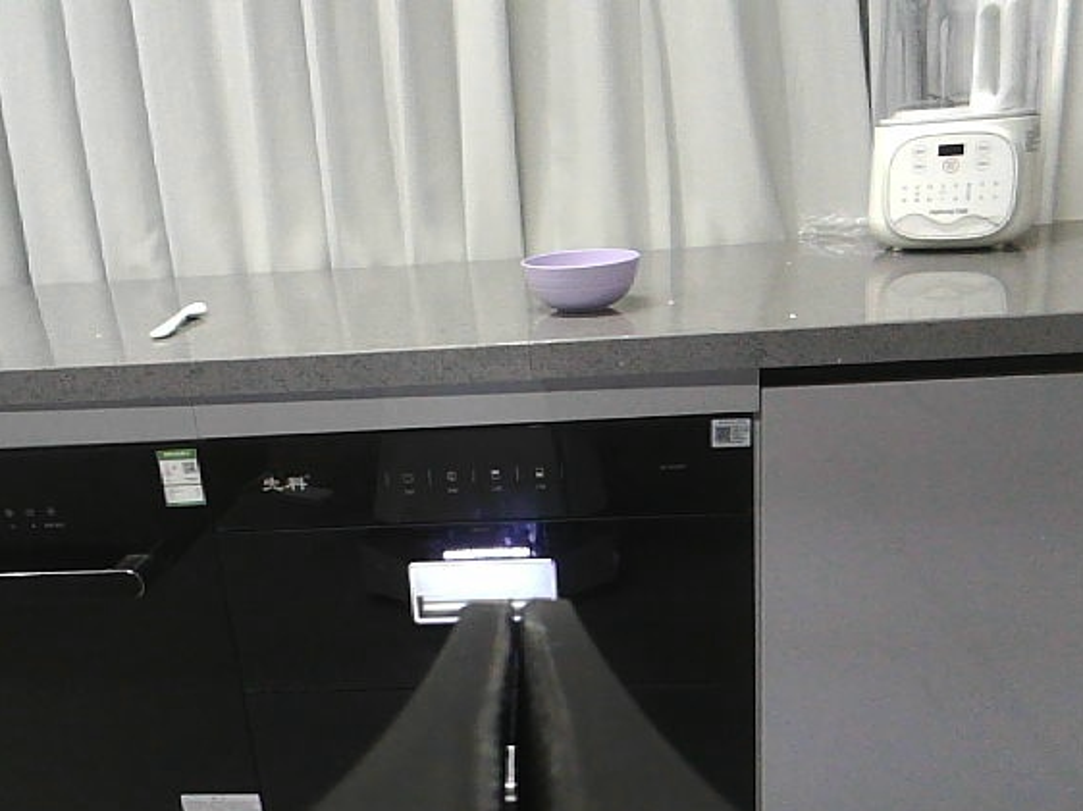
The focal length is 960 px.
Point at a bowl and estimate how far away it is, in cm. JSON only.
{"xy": [573, 280], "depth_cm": 100.8}
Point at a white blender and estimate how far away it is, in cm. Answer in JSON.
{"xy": [958, 62], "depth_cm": 124.2}
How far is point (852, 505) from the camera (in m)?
0.976
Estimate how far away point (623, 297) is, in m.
1.125
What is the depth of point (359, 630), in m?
1.079
